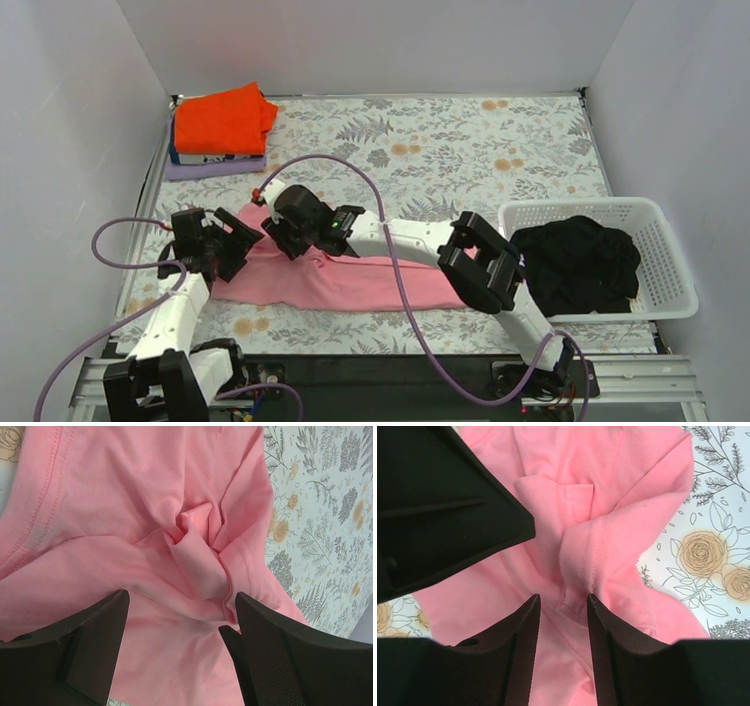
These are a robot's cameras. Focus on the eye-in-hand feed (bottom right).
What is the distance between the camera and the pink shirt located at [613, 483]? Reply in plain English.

The depth is 7.9 in.

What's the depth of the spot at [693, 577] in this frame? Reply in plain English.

Roughly 7.7 in.

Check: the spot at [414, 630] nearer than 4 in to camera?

Nope.

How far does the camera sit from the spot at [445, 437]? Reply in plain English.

Approximately 3.2 in.

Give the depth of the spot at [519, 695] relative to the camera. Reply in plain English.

Estimated at 3.3 in.

